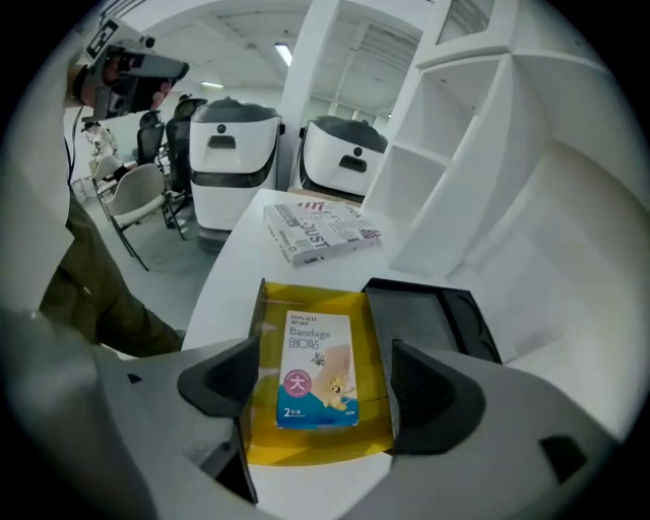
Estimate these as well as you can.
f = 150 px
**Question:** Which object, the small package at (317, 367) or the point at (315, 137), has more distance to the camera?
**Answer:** The point at (315, 137).

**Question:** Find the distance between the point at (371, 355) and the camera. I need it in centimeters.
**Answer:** 17.8 centimeters.

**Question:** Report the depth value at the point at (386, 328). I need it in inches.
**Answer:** 6.6 inches.

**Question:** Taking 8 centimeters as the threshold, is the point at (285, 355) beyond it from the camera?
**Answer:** Yes.

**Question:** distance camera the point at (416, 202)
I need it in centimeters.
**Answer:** 50.1 centimeters.

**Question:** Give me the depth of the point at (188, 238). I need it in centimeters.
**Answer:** 104.5 centimeters.

